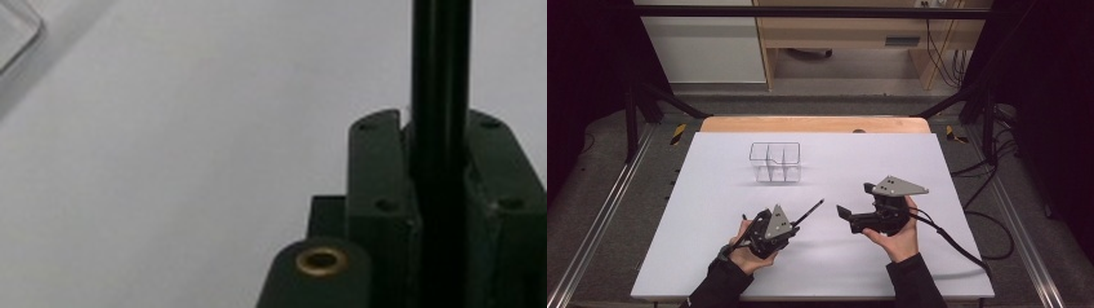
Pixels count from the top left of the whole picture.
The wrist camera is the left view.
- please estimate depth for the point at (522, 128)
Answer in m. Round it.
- The distance between the lens and the point at (522, 128) is 0.17 meters.
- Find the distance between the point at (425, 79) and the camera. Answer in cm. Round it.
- The distance from the camera to the point at (425, 79) is 8 centimeters.
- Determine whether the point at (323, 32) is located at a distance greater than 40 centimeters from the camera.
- no
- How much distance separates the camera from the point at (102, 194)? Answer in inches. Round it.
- The point at (102, 194) sits 8 inches from the camera.
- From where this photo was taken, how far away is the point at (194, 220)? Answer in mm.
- The z-distance from the camera to the point at (194, 220) is 185 millimeters.
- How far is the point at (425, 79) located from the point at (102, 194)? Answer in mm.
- The estimated distance from the point at (102, 194) to the point at (425, 79) is 140 millimeters.
